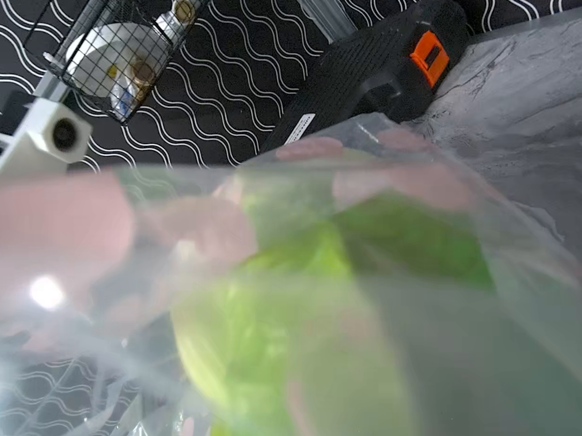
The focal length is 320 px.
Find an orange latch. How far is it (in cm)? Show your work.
Pixel: (427, 46)
Endpoints: (419, 41), (442, 73)
Apparent span = √((442 - 419)² + (73 - 41)²) = 39 px
True span ≈ 4.8 cm
Depth = focal length · true span / apparent span = 320 · 4.8 / 39 = 39.4 cm
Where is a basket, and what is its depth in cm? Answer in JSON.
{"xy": [108, 52], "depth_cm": 36.9}
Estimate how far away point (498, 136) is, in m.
0.315
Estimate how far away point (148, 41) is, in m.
0.387
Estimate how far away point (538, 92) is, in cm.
30.5
